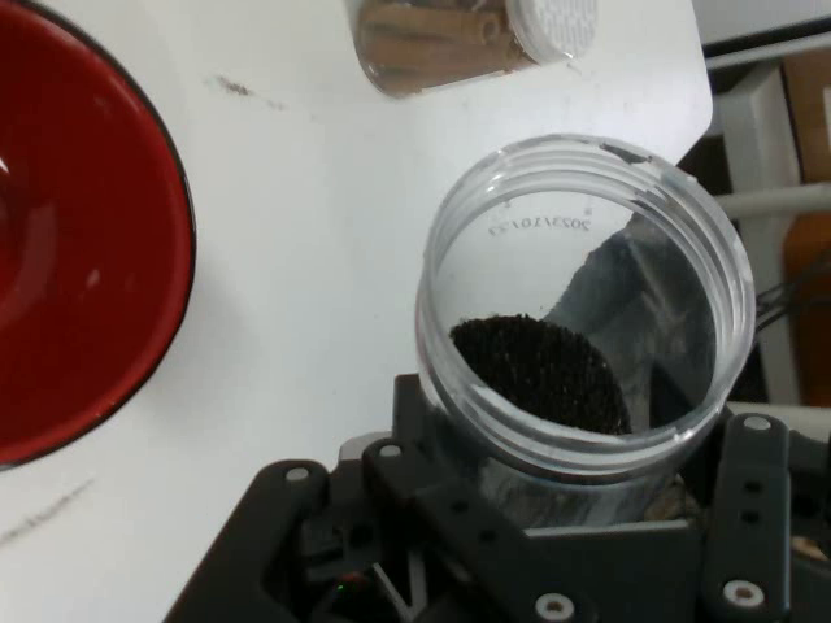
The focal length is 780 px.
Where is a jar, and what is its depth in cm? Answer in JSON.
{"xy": [417, 44], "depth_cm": 42.3}
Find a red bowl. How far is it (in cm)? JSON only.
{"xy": [96, 217], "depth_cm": 30.2}
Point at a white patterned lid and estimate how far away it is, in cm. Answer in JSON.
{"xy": [552, 29], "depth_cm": 38.0}
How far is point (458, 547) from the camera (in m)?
0.105
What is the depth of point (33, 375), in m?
0.284
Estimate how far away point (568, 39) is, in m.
0.391
